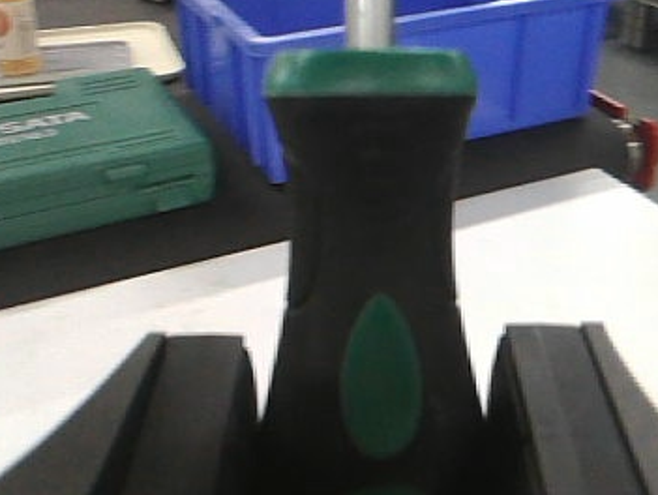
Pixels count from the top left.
Looking at this photo, is the spot at (570, 370) farther from the camera than the spot at (85, 349)?
1) Yes 2) No
2)
What depth does the camera see the spot at (66, 120) at?
1) 79.5 inches 2) 38.6 inches 3) 18.8 inches
2)
Which one's further back, the spot at (381, 207) or the spot at (209, 120)?
1) the spot at (209, 120) 2) the spot at (381, 207)
1)
Work out how far the spot at (74, 353) is from the camera's viewpoint.
1) 20.0 inches 2) 53.1 inches 3) 12.3 inches 4) 32.6 inches
4)
How far off is the spot at (493, 242) from whoever took this picture?
1) 38.0 inches 2) 63.7 inches 3) 179.3 inches 4) 106.9 inches
1)
